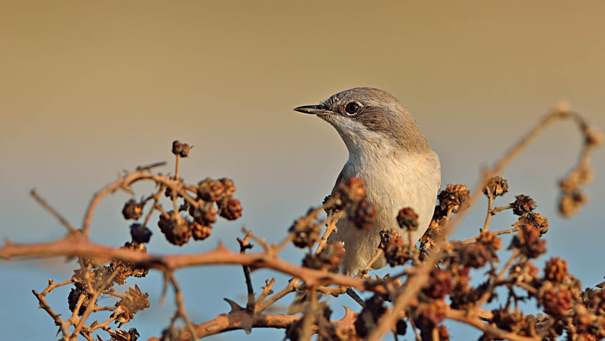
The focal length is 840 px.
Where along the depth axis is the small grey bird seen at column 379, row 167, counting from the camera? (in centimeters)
Around 29.2 centimeters.
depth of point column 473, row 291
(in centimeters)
Around 14.0 centimeters.
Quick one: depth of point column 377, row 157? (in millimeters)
Around 299 millimeters.
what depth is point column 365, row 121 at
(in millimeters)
Around 322 millimeters.
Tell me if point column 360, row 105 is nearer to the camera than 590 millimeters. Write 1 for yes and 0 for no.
1
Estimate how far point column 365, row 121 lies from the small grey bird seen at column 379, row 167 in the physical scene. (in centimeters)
Around 3.5 centimeters.
